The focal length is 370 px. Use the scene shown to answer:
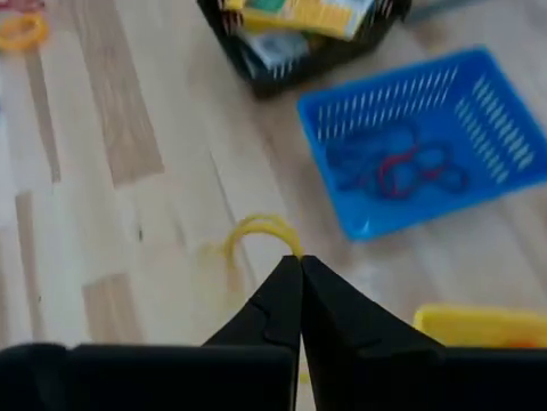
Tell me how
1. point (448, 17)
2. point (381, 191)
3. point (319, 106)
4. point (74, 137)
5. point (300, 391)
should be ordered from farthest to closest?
1. point (448, 17)
2. point (74, 137)
3. point (381, 191)
4. point (319, 106)
5. point (300, 391)

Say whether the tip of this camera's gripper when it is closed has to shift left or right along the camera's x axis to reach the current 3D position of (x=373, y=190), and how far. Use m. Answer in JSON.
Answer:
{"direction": "right", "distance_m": 0.073}

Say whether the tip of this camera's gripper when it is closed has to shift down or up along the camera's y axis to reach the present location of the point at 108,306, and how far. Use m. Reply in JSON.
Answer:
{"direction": "down", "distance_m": 0.059}

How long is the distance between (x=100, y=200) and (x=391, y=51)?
0.986 feet

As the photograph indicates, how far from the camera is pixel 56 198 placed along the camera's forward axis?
12.42 inches

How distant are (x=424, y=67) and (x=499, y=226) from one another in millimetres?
136

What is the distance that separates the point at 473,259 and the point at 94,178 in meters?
0.320

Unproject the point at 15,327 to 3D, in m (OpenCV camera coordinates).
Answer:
(-0.200, 0.094, 0.278)

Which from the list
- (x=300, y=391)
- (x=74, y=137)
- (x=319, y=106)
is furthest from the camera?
(x=74, y=137)

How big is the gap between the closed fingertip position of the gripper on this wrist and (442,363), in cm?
7.5

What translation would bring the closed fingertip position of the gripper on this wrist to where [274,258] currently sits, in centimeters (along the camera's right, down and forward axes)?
(-0.7, 2.3, 18.1)

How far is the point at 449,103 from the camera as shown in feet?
1.059

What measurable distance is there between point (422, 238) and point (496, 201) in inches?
2.72

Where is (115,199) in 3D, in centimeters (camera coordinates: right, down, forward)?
(-13.6, -0.5, 31.3)

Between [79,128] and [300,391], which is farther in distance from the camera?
[79,128]

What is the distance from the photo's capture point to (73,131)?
33.8 centimetres

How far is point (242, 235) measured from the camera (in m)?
0.298

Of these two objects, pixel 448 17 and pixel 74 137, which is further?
pixel 448 17

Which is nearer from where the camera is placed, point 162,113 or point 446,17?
point 162,113

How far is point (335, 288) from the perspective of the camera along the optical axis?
81 millimetres

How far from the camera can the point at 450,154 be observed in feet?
1.021

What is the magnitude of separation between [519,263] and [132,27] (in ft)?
1.361

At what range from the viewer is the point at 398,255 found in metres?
0.288

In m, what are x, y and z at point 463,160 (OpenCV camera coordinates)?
(0.157, -0.037, 0.309)

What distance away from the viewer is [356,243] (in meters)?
0.292

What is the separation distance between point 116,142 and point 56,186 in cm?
6.5

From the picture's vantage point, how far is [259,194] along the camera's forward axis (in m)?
0.310
